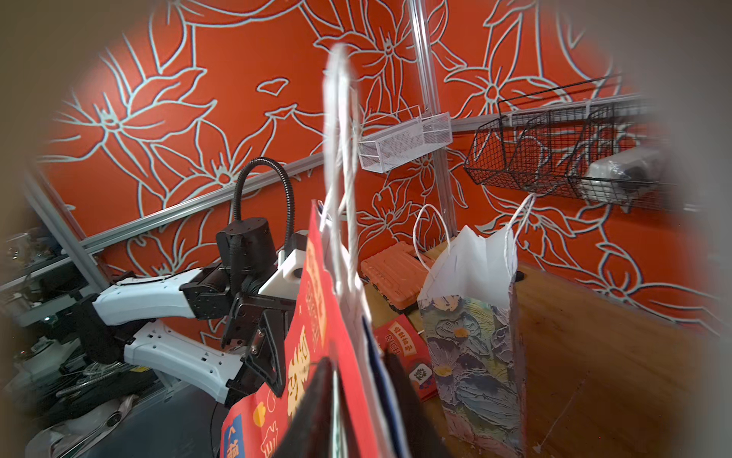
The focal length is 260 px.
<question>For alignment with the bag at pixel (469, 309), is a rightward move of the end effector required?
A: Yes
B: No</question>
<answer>A: Yes</answer>
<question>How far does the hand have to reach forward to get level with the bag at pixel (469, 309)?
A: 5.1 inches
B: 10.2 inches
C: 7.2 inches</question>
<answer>C: 7.2 inches</answer>
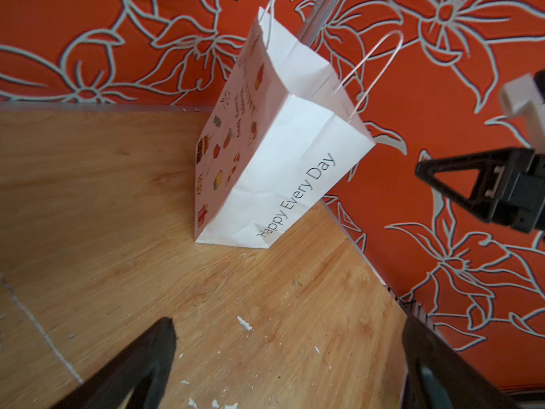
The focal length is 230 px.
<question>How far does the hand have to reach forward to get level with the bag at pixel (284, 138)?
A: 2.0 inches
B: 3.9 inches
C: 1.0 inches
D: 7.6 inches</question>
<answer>D: 7.6 inches</answer>
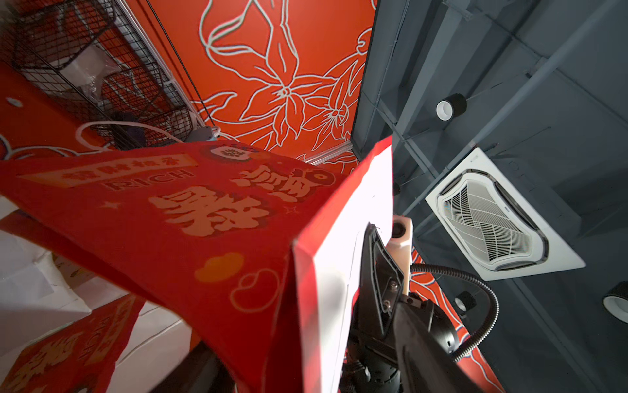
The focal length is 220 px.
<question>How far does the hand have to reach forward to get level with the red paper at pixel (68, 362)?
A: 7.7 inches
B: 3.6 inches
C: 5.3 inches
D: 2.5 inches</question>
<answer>B: 3.6 inches</answer>
